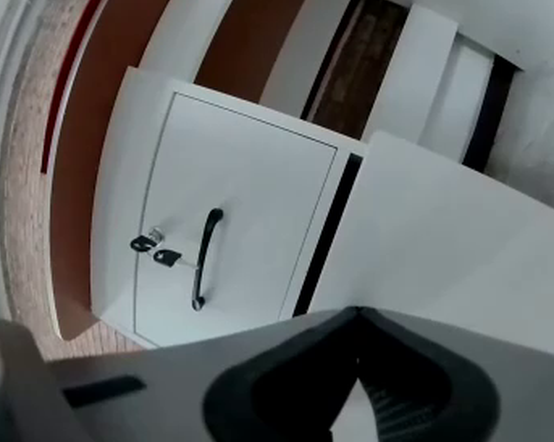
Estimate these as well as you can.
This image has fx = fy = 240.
Q1. Could you check if the spot at 411,75 is closer to the camera than 200 mm?
A1. no

Q2. How far is the spot at 485,23 from where the picture was taken?
A2. around 348 mm

Q3. What is the Euclidean distance between the spot at 411,75 and the spot at 173,233?
A3. around 629 mm

Q4. Find the distance between the spot at 170,160 and the camera.
A4. around 247 mm

Q5. I'm checking: the spot at 241,199 further than 310 mm from the camera?
A5. no

Q6. How far from the camera would you say the spot at 239,270 is?
A6. around 254 mm

